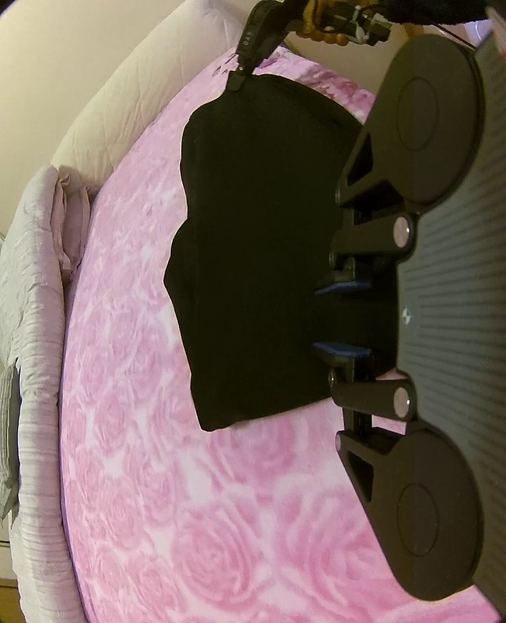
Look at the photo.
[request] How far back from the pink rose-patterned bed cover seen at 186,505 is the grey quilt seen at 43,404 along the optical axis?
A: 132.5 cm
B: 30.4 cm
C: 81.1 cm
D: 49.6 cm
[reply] B
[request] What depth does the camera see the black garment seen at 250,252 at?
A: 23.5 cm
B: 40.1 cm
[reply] A
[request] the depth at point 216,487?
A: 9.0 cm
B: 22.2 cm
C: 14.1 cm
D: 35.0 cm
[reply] B
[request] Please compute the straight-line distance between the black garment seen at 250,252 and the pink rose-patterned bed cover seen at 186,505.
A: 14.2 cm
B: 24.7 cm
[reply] B
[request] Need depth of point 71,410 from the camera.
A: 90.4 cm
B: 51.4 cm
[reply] B
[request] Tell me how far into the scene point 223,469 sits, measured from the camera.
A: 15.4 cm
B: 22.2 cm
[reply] B
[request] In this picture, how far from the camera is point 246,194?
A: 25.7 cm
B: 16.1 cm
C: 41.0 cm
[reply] A
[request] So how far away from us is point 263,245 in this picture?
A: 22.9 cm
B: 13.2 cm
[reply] A
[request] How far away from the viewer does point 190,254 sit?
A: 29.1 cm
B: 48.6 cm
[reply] A
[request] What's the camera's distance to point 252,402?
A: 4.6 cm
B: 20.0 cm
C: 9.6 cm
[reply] B
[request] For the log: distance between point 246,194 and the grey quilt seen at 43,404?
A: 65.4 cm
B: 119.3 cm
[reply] A
